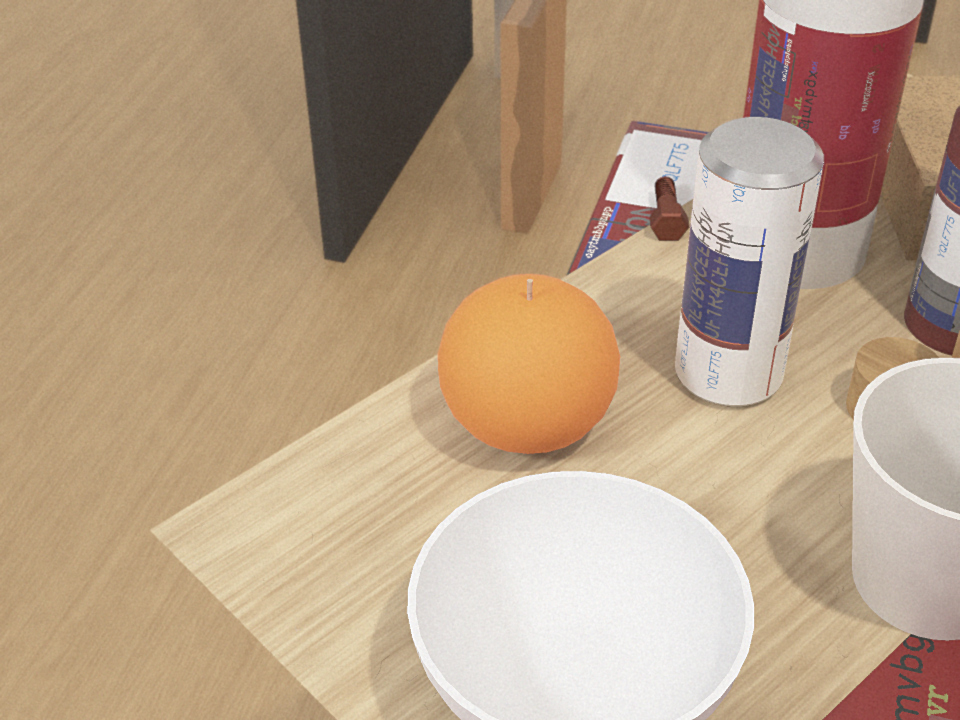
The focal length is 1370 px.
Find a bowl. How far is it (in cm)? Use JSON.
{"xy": [579, 604], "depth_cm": 56.5}
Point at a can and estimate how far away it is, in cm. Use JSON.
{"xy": [746, 258], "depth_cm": 59.5}
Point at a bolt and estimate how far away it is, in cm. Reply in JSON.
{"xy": [668, 212], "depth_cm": 74.7}
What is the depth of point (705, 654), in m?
0.528
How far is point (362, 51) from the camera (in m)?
2.072
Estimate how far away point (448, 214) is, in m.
2.278
